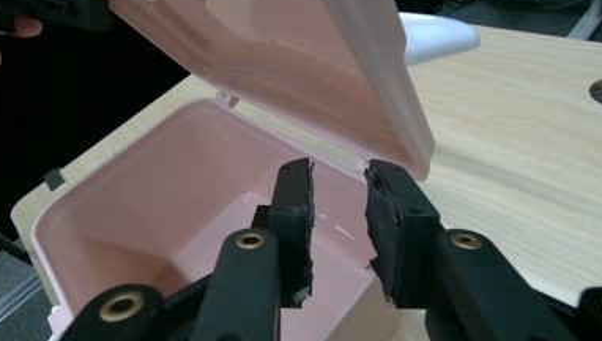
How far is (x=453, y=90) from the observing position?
398 mm

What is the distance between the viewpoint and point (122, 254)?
0.945 feet

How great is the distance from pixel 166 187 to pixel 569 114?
15.45 inches

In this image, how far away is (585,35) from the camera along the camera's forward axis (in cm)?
123.9

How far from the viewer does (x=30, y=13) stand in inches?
8.37

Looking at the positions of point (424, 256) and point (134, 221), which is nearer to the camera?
point (424, 256)

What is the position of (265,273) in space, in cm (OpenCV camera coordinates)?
(-0.6, 1.8, 6.1)

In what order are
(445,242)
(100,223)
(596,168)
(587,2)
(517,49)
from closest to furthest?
(445,242) < (100,223) < (596,168) < (517,49) < (587,2)

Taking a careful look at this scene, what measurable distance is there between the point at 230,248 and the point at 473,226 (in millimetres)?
272

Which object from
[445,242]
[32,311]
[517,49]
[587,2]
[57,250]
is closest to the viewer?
[445,242]

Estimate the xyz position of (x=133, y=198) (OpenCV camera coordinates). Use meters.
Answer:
(-0.136, 0.022, 0.280)

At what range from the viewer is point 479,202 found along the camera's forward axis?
11.75 inches

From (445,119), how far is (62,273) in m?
0.366

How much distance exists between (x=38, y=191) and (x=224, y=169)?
329 millimetres

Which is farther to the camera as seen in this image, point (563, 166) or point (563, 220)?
point (563, 166)

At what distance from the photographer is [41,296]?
1.174m

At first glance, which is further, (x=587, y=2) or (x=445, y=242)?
(x=587, y=2)

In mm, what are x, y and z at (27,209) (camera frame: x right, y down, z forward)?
(-363, 51, 462)

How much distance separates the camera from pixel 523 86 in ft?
1.225

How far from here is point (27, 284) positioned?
122.0 cm

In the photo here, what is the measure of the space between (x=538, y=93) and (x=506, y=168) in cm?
11.3

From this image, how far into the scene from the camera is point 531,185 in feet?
0.971

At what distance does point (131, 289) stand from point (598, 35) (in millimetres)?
1753
